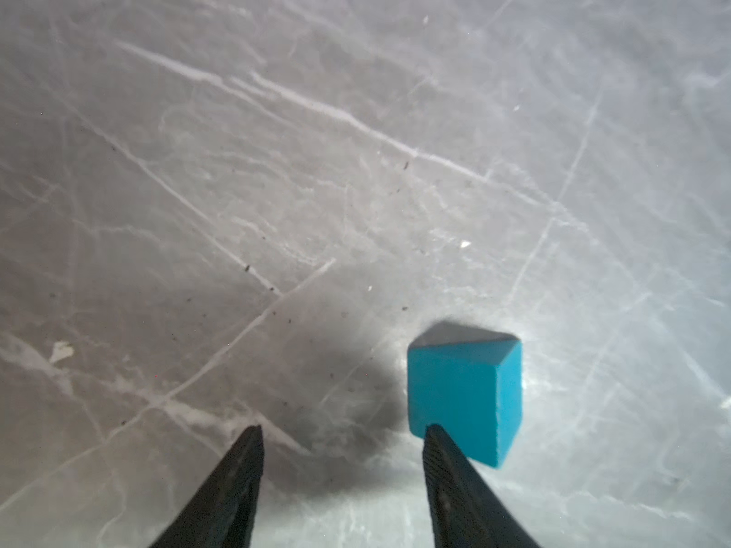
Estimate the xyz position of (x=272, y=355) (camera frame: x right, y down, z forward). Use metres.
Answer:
(-0.032, 0.026, 0.102)

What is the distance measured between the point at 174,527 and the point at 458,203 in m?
0.110

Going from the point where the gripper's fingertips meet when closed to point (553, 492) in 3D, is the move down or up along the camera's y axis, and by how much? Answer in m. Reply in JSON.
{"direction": "down", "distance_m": 0.028}

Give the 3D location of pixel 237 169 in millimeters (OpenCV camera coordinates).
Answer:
(-41, -32, 96)

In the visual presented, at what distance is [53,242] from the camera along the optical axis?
0.089 metres

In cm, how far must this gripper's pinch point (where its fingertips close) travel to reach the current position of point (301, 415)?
1.9

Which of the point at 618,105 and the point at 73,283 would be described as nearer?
the point at 73,283

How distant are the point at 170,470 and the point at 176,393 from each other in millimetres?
25

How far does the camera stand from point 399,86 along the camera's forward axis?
102mm

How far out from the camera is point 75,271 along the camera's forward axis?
0.090 metres

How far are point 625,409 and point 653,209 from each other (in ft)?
0.233

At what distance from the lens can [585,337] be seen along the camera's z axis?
4.73 inches

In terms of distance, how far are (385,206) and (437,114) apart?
0.111 ft

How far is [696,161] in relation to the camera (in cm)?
12.1

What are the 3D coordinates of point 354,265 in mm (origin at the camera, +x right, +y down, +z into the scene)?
(-4, -3, 104)

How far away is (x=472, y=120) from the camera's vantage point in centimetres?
10.7

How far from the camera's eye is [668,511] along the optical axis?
0.132 m

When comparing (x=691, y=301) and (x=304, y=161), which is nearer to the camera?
(x=304, y=161)

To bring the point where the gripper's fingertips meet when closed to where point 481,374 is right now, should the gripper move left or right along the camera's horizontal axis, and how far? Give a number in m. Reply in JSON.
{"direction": "right", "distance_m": 0.042}

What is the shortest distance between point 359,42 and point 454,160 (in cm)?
4.7

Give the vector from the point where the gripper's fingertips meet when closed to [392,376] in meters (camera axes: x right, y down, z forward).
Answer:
(0.017, -0.016, 0.015)

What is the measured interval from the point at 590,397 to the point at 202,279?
14.6cm

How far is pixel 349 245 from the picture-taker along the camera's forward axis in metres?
0.103

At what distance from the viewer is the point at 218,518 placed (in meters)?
0.062
